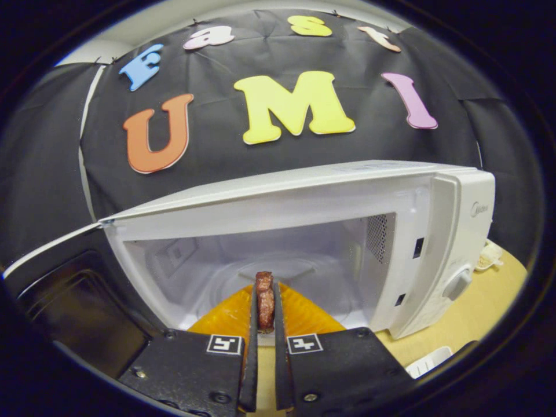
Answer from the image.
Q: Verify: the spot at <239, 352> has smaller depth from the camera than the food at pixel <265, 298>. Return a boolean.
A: True
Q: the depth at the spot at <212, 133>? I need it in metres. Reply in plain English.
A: The camera sees the spot at <212, 133> at a depth of 0.518 m.
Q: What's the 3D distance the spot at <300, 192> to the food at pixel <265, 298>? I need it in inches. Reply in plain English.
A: From the spot at <300, 192> to the food at pixel <265, 298> it is 3.5 in.
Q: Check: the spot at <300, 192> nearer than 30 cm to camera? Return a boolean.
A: True
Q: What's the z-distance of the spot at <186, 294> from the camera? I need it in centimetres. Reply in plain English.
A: The camera is separated from the spot at <186, 294> by 25.5 cm.
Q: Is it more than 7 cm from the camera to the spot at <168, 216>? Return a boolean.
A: True
